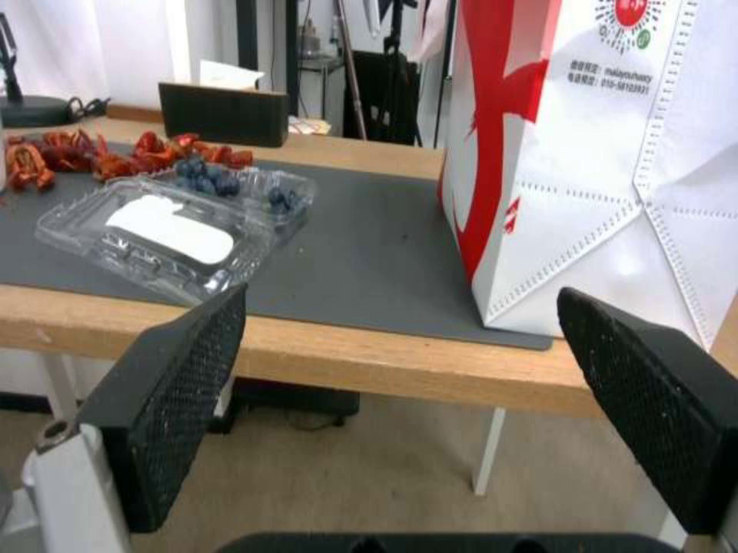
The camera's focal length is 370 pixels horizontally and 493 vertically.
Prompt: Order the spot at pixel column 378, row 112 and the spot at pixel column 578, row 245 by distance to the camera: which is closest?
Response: the spot at pixel column 578, row 245

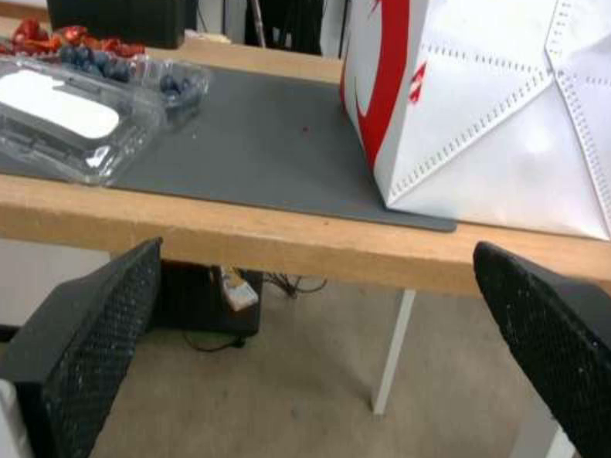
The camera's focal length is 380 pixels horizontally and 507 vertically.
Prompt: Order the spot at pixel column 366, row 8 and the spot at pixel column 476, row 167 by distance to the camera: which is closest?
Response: the spot at pixel column 476, row 167

